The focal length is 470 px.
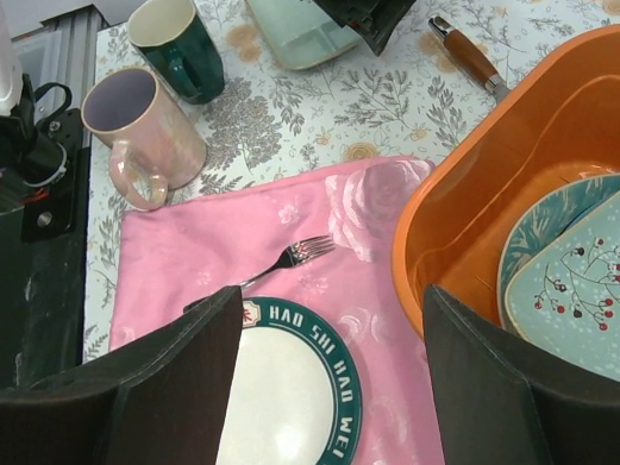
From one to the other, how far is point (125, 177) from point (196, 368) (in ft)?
1.34

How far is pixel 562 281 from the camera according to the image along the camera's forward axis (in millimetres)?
304

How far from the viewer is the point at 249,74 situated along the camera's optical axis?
61.8cm

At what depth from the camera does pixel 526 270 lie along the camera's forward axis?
30.1cm

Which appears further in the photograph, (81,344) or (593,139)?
(81,344)

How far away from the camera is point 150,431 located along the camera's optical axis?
7.8cm

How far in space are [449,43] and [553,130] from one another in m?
0.20

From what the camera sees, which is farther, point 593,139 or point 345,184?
point 345,184

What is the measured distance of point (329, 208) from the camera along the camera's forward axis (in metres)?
0.49

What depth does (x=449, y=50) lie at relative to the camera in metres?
0.53

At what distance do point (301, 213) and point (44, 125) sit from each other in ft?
1.28

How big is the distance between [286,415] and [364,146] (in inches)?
11.48

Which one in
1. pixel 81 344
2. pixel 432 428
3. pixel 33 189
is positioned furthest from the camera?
pixel 33 189

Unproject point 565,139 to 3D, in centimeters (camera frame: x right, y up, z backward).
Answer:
(22.2, 8.0, -39.1)

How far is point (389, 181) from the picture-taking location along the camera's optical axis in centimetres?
46.5

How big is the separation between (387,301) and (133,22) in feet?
1.38

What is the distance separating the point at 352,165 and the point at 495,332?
1.361 feet

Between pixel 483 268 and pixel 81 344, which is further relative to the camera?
pixel 81 344

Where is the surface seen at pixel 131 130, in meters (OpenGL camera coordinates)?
(-0.172, 0.099, -0.462)

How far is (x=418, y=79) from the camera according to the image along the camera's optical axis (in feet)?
1.79

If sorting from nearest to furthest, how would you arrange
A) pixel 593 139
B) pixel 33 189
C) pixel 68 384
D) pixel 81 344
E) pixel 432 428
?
pixel 68 384
pixel 432 428
pixel 593 139
pixel 81 344
pixel 33 189

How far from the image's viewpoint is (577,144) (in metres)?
0.40

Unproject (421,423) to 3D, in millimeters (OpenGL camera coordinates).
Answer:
(90, -154, -367)
